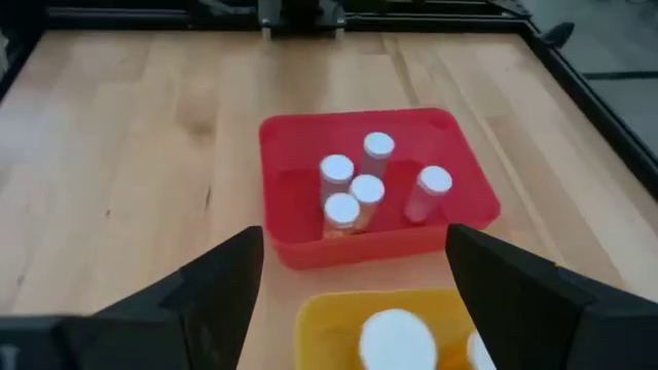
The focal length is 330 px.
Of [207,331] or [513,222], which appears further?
[513,222]

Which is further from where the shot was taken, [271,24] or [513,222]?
[271,24]

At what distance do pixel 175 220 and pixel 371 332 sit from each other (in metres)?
0.20

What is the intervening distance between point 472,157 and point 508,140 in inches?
5.83

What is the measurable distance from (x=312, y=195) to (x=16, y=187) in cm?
27.4

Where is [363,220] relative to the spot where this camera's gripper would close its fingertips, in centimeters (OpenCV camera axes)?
(1.9, 1.0, 16.7)

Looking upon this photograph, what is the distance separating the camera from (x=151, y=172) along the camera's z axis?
329 millimetres

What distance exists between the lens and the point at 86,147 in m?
0.34

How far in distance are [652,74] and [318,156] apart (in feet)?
9.34

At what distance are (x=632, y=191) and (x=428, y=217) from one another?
26.2cm

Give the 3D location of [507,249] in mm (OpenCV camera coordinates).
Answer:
(47, 16, 86)

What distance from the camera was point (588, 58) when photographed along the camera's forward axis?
216.8 cm

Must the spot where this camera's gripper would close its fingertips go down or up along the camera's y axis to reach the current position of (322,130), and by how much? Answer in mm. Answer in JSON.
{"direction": "up", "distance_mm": 71}

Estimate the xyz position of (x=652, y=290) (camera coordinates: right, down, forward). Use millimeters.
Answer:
(301, 97, 306)

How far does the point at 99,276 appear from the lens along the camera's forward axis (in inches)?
10.45

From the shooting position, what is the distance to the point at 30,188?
305 millimetres

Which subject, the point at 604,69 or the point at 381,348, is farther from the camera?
the point at 604,69

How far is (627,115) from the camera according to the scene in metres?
1.85

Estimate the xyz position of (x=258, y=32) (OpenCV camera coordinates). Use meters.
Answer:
(-0.103, -0.229, 0.491)

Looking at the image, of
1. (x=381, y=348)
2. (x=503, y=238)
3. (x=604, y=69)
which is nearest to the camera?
(x=381, y=348)

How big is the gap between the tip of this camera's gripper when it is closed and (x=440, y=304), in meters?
0.17

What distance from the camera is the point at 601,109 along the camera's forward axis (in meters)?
0.43

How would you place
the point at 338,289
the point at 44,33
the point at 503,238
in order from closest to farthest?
the point at 338,289 < the point at 503,238 < the point at 44,33

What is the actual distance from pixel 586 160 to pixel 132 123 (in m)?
0.53

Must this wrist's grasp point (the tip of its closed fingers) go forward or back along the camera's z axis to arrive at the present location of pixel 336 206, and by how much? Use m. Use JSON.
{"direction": "forward", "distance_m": 0.144}

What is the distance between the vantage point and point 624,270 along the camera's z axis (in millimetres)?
315

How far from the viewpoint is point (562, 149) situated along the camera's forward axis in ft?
1.33
